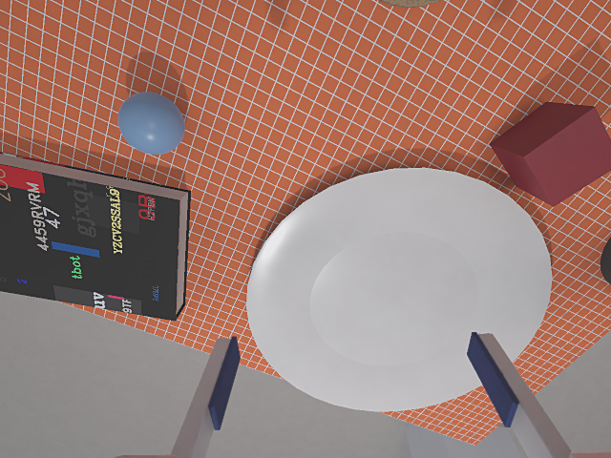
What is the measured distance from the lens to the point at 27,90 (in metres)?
0.229

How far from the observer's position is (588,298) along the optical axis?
284mm

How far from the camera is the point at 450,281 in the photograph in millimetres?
277

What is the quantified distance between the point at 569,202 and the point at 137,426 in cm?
230.6

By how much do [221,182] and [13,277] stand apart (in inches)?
7.56

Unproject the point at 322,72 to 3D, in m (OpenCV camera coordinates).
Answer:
(0.012, -0.107, 0.215)

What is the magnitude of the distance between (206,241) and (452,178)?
204 millimetres

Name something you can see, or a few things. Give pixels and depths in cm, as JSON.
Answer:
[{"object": "block", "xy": [557, 151], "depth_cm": 18.7}, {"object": "ball", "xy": [151, 123], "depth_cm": 19.8}, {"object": "book", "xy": [66, 231], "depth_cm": 25.0}, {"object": "plate", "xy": [396, 287], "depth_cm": 28.3}]

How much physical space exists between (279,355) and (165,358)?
155.9cm

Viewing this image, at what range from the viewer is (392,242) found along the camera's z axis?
263 millimetres

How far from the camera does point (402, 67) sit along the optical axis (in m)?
0.211

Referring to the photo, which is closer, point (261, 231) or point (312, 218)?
point (312, 218)

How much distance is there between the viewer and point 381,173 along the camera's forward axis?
0.747 feet

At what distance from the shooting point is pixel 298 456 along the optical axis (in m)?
1.936

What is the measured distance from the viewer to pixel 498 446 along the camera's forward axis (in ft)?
5.295

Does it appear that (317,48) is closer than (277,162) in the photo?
Yes

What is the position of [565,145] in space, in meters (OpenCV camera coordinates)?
(0.158, -0.051, 0.185)
